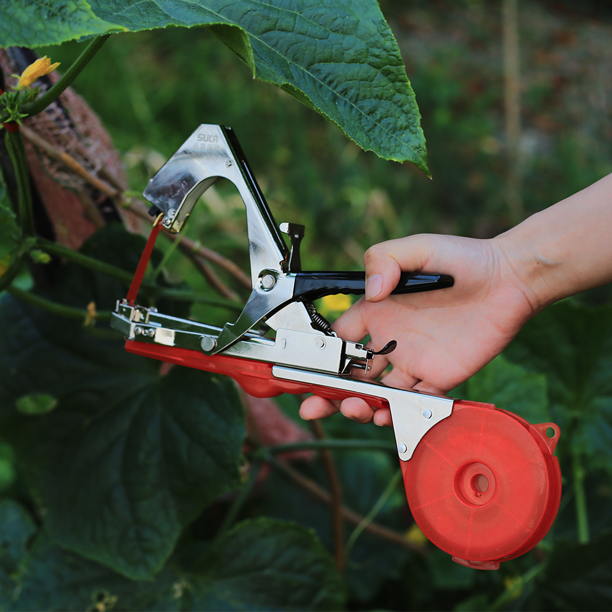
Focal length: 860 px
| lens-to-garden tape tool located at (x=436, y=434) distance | 46 cm |
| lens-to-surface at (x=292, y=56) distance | 45 cm |
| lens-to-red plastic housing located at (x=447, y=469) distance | 45 cm |
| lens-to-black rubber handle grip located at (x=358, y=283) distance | 48 cm |
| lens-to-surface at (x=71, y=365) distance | 64 cm |
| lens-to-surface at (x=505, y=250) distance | 52 cm |
